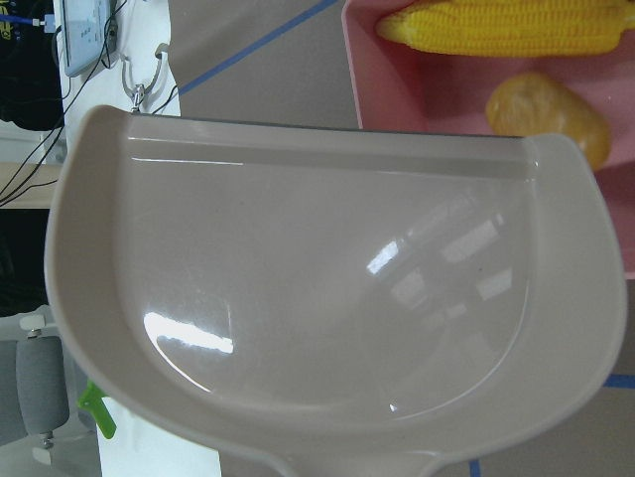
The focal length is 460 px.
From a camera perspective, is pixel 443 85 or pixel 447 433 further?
pixel 443 85

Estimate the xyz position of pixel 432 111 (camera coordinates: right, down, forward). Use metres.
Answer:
(0.107, -0.122, 0.434)

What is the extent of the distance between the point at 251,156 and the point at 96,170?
3.10 inches

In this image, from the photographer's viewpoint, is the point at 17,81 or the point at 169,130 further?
the point at 17,81

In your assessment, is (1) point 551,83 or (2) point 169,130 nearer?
(2) point 169,130

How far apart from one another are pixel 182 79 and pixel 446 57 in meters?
0.43

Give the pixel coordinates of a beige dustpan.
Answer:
(327, 278)

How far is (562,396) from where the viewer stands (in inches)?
7.39

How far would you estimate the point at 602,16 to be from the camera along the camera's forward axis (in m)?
0.31

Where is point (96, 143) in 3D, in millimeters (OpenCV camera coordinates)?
(-114, -50, 237)

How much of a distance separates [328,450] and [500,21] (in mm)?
314

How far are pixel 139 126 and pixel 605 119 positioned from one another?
317 mm

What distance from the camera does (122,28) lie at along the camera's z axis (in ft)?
3.37

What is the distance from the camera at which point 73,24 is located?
1153 mm

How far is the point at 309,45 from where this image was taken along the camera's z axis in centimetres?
53.2

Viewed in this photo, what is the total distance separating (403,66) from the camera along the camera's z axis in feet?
1.39

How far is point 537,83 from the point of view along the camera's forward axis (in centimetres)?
34.1

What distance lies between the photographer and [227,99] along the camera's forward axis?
0.63m
